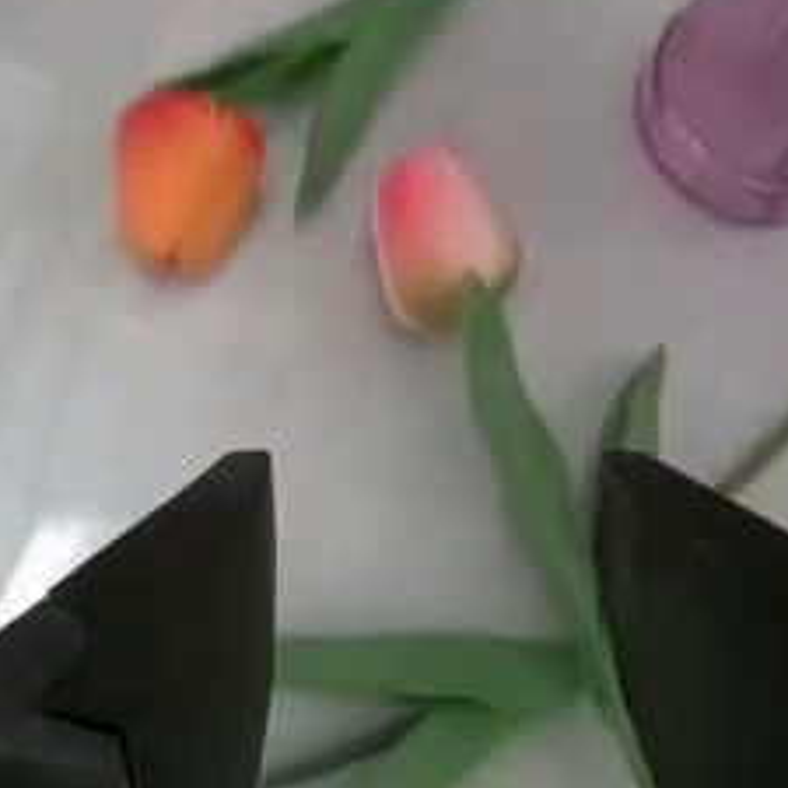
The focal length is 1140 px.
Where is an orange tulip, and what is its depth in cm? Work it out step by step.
Location: (194, 141)
Opposite edges: (190, 92), (190, 274)
Size in the image = 274 − 92 = 182 px
Actual size ≈ 4.4 cm
Distance from the camera = focal length × actual size / size in the image = 1140 × 4.4 / 182 = 27.6 cm
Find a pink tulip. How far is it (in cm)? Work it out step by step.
Location: (443, 236)
Opposite edges: (378, 275), (486, 197)
Size in the image = √((486 − 378)² + (275 − 197)²) = 133 px
Actual size ≈ 3.1 cm
Distance from the camera = focal length × actual size / size in the image = 1140 × 3.1 / 133 = 26.6 cm
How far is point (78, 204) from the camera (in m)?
0.294
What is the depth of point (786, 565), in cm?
7.9
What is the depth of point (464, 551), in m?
0.272
